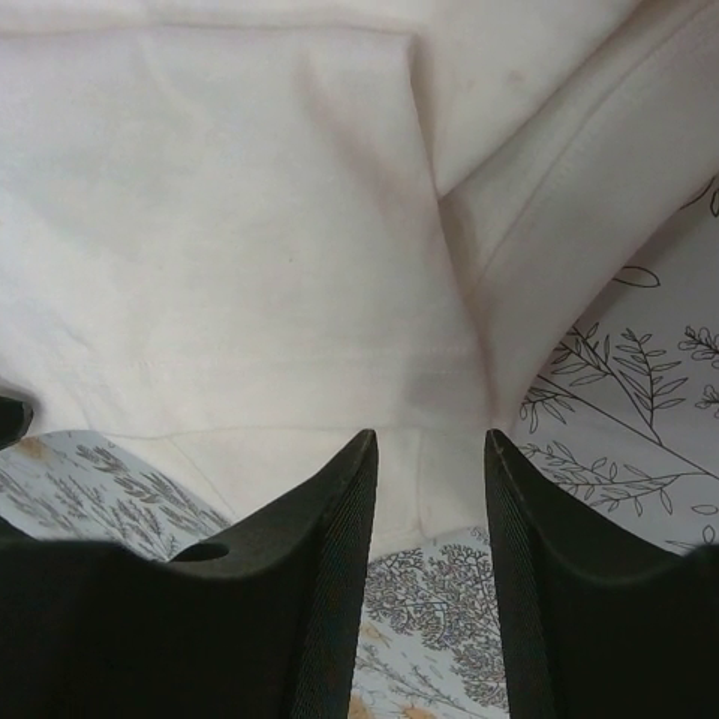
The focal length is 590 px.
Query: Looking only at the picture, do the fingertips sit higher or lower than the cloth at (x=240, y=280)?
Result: Lower
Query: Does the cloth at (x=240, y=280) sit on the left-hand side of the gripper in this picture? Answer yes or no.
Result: Yes
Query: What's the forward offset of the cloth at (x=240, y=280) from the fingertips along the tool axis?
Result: 1.4 inches
